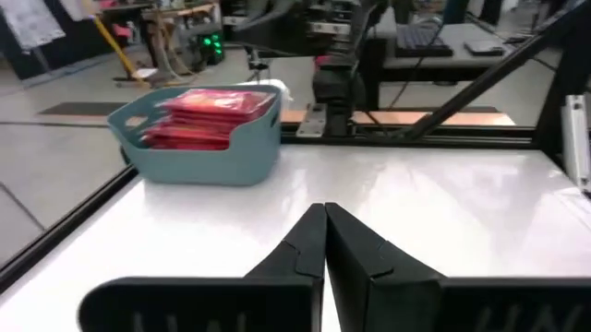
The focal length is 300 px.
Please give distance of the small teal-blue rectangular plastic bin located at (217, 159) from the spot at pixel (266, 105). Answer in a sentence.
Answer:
I'd say 5.1 inches.
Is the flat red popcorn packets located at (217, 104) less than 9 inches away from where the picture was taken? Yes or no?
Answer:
no
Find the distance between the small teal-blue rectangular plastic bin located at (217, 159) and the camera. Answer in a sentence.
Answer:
The camera is 18.0 inches from the small teal-blue rectangular plastic bin located at (217, 159).
